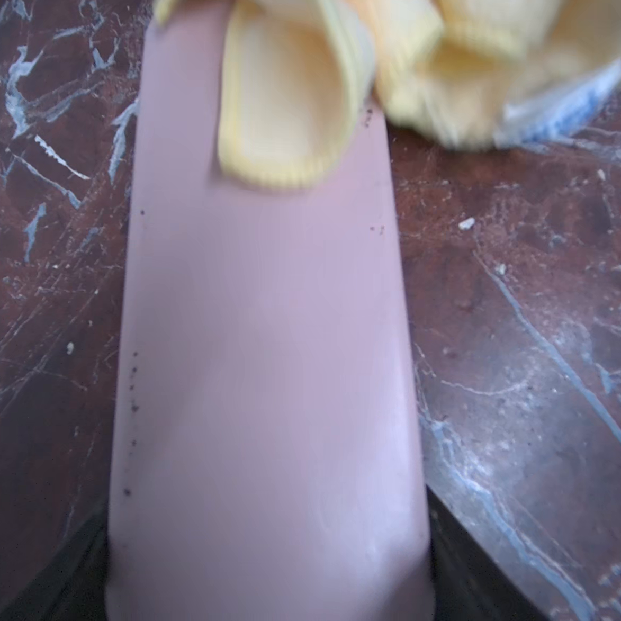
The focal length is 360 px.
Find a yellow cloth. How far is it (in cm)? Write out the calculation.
Position in the image: (489, 66)
Edges: (222, 87), (616, 87)
Span in pixels = 616 - 222 = 394 px
Physical span ~ 10.7 cm
Depth = focal length * physical span / span in pixels = 360 * 10.7 / 394 = 9.8 cm
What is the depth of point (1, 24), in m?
0.161
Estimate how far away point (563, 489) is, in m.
0.099
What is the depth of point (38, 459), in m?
0.118
